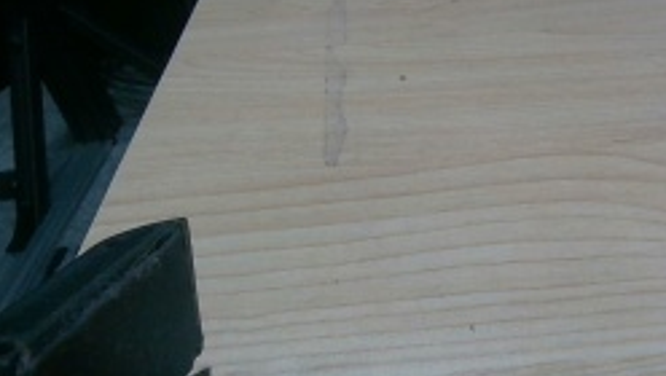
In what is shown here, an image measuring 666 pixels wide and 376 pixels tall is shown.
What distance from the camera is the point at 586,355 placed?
14.0cm

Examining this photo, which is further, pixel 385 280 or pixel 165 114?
pixel 165 114

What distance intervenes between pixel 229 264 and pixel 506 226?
3.46 inches

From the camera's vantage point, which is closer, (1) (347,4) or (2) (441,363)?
(2) (441,363)

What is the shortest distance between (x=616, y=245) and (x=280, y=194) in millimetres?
114

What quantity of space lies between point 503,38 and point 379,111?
3.28 inches

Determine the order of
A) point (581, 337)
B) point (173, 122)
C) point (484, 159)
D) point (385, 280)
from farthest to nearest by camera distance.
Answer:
point (173, 122) > point (484, 159) > point (385, 280) > point (581, 337)

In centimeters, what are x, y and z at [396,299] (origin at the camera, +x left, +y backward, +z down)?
(-1.8, -16.6, 3.2)

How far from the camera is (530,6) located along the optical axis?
1.001 feet

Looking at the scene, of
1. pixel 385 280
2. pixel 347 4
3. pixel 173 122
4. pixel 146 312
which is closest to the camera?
pixel 146 312

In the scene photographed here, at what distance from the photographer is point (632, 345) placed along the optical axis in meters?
0.140

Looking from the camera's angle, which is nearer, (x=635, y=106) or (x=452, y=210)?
(x=452, y=210)

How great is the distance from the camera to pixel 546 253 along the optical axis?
0.169 meters

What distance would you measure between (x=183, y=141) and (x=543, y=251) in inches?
5.88

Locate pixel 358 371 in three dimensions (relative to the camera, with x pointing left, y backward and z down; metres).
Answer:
(-0.007, -0.149, 0.048)

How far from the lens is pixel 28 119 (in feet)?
3.854

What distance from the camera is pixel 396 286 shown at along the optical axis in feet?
0.555

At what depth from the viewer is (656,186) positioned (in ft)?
0.604

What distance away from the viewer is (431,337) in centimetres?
15.3

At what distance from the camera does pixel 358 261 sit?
17.9cm

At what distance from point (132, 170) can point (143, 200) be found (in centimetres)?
2.1

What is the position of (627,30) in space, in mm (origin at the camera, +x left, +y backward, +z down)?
(-143, -271, -77)

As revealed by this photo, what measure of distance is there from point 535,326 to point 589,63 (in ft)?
0.500
